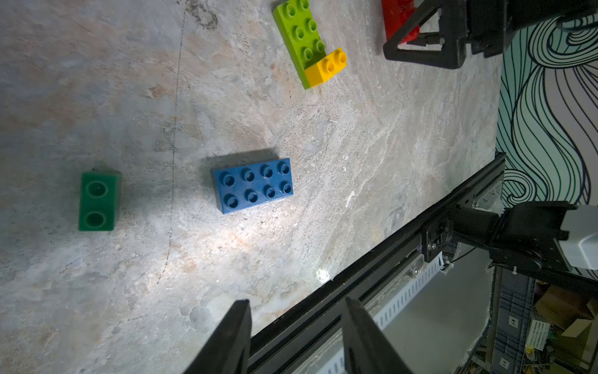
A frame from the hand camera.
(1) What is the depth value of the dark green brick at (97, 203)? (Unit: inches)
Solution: Depth: 5 inches.
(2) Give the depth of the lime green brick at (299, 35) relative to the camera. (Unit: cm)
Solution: Close to 18 centimetres.
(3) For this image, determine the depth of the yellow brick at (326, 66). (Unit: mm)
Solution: Close to 176 millimetres.
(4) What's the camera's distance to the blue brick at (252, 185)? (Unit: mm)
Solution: 166 millimetres.
